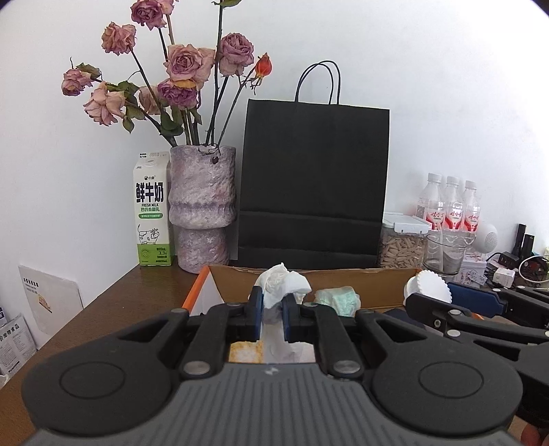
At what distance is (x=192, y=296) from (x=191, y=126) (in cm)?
28.7

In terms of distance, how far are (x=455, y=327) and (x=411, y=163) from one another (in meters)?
0.509

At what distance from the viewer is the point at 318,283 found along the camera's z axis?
35.6cm

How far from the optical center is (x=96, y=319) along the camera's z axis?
0.973ft

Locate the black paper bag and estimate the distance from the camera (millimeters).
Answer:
(314, 185), 432 millimeters

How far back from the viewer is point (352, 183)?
16.58 inches

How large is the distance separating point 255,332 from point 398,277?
13.37 inches

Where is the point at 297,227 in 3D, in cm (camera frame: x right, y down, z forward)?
(4.4, -0.3, 45.0)

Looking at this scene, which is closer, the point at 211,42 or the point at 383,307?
the point at 383,307

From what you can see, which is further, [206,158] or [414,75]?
[414,75]

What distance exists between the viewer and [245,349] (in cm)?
20.7

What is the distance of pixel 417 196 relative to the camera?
528 millimetres

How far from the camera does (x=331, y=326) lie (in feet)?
0.275

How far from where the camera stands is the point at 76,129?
529 millimetres

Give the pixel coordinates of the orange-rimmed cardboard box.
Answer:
(309, 274)

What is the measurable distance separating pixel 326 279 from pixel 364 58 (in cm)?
48.9

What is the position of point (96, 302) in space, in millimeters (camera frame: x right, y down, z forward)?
(-289, 120, 337)

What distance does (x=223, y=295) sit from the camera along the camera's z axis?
0.360 metres

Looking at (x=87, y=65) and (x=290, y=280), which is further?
(x=87, y=65)
